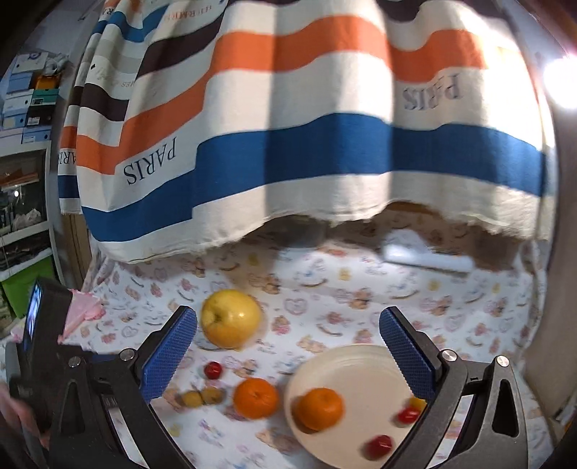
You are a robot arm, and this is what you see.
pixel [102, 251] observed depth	32.6 centimetres
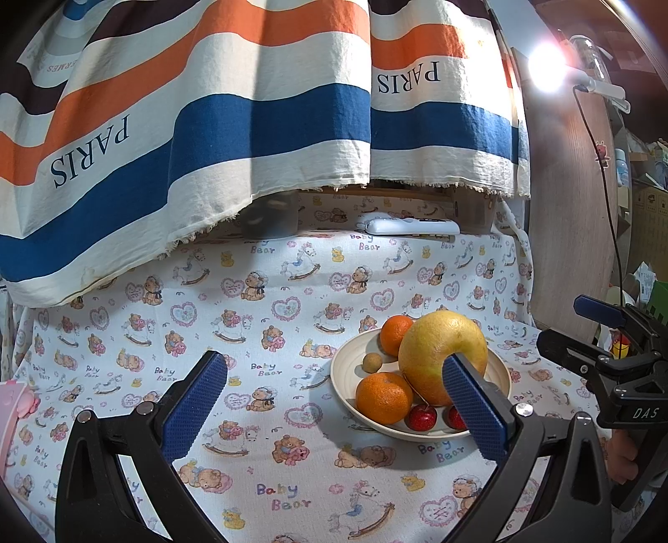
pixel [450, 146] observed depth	27.4 centimetres
